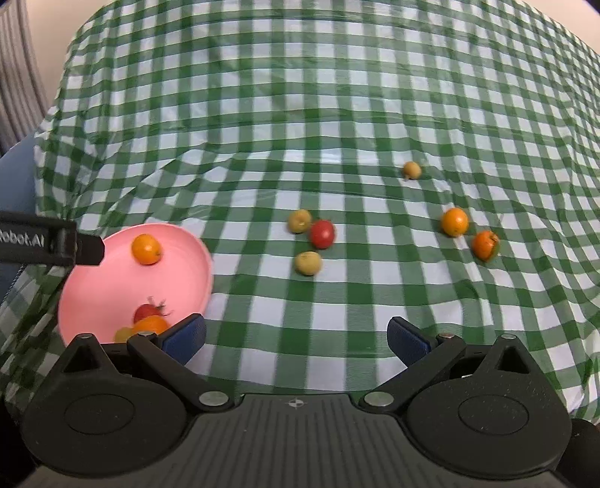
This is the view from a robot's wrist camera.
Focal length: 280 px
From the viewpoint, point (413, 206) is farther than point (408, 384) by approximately 312 millimetres.
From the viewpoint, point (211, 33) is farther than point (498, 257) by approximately 106 millimetres.
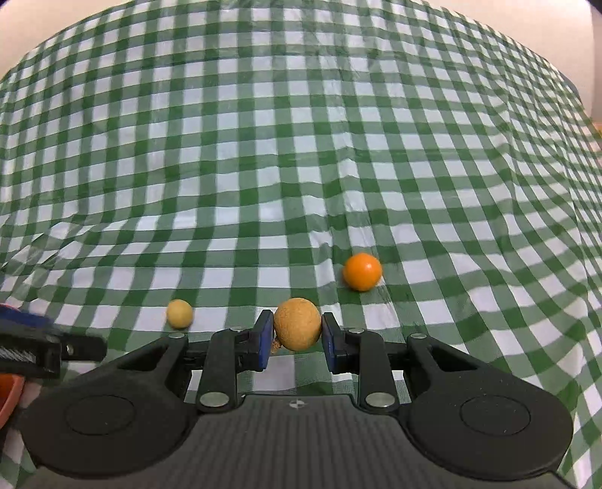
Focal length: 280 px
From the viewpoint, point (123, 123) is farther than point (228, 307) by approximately 129 millimetres.
